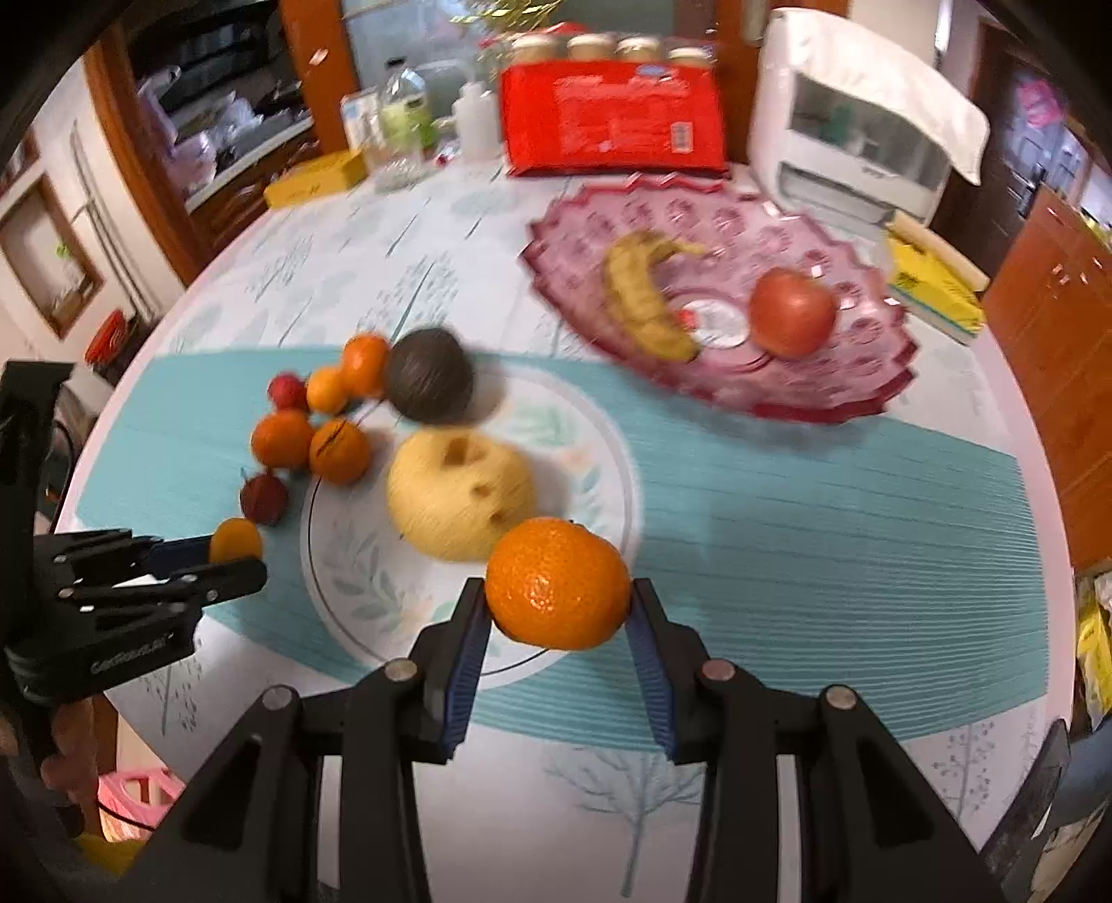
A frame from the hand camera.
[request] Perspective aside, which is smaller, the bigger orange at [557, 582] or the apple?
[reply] the bigger orange
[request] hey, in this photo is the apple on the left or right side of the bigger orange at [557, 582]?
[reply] right
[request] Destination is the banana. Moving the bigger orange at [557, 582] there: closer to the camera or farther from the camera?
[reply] farther
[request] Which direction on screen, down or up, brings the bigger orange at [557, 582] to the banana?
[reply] up
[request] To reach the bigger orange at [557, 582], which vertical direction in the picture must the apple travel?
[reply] down
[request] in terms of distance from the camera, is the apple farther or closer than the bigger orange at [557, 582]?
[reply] farther
